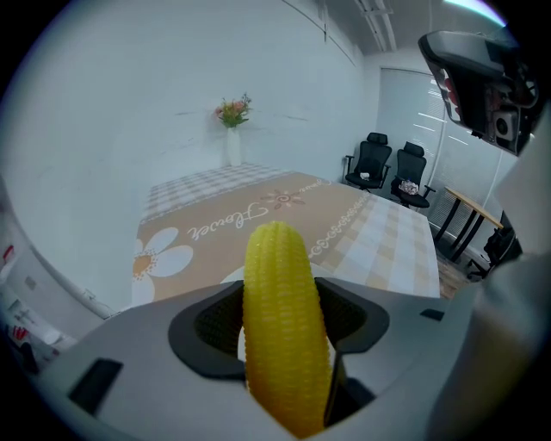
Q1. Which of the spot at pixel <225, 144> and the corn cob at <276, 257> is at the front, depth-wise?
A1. The corn cob at <276, 257>.

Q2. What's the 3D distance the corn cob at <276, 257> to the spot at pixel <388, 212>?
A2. 34.2 cm.

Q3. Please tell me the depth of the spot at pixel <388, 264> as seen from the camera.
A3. 15.0 cm.

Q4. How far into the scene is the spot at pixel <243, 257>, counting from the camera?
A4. 17.8 cm.

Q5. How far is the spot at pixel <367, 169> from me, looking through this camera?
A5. 158.0 cm.

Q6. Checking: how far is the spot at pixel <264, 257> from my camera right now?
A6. 8.7 cm.

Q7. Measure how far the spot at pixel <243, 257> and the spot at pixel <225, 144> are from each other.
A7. 70.1 cm.

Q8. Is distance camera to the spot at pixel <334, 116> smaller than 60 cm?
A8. No.

